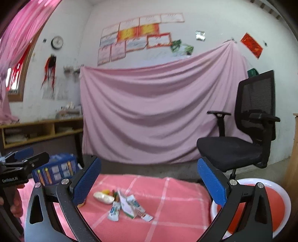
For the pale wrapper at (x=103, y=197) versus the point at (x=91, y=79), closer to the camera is the pale wrapper at (x=103, y=197).
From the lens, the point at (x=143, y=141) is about 1075 mm away.
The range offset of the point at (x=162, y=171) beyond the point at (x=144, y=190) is 852 mm.
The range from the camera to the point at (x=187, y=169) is 1081 mm.
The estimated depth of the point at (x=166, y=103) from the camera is 1021 mm.
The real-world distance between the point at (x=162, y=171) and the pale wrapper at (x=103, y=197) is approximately 1005 mm.
